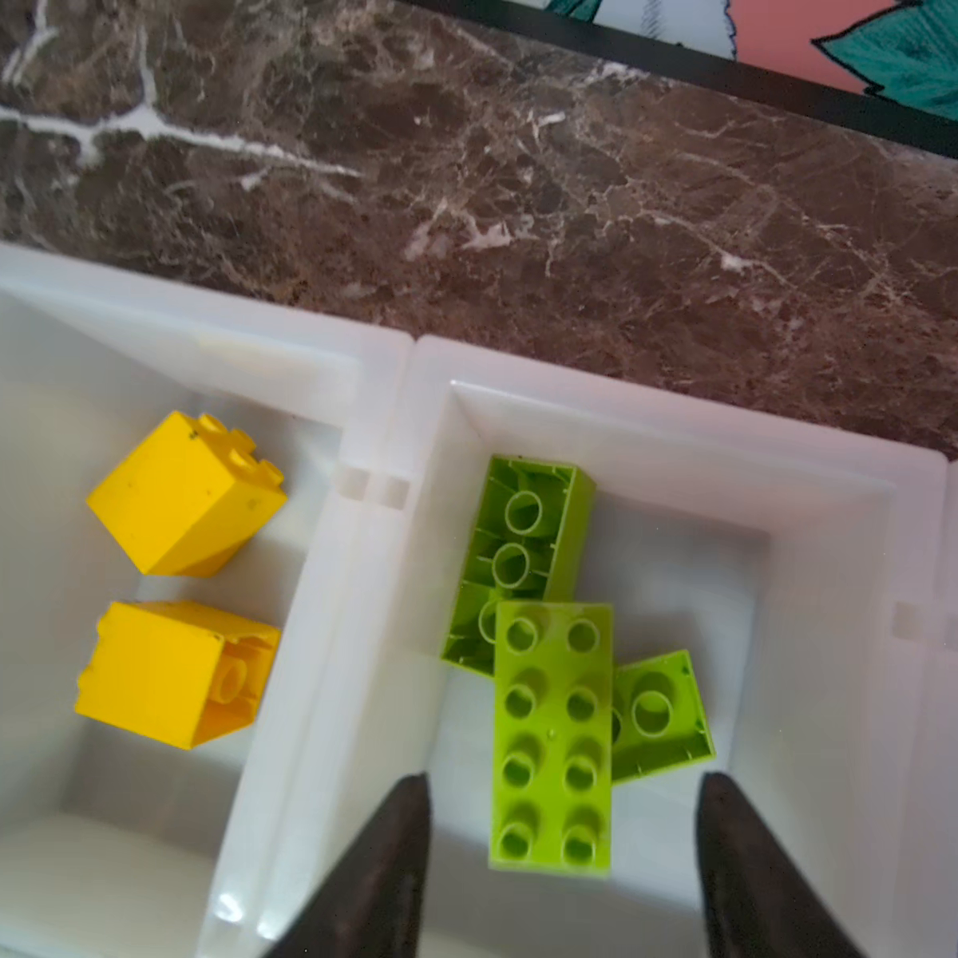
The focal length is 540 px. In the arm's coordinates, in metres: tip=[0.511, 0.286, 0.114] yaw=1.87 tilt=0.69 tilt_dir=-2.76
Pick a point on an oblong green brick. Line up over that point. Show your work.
Oblong green brick: pixel (552, 729)
Spot straight below the gripper: (564, 743)
Gap right in the image ≈ -0.003 m
Gap up in the image ≈ 0.003 m
Image right, in the arm's axes = (cos(yaw), sin(yaw)) = (cos(1.87), sin(1.87)) = (-0.295, 0.956)
Image up, in the arm's axes = (-sin(yaw), cos(yaw)) = (-0.956, -0.295)
Move = gap right * image right + gap up * image up = -0.003 * (-0.295, 0.956) + 0.003 * (-0.956, -0.295) = (-0.002, -0.004) m
Target = tip + move = (0.511, 0.286) + (-0.002, -0.004) = (0.509, 0.282) m
Length of the move = sqrt((-0.002)^2 + (-0.004)^2) = 0.004 m
Lined up before the move (within 0.02 m)? 0.004 < 0.02, so yes
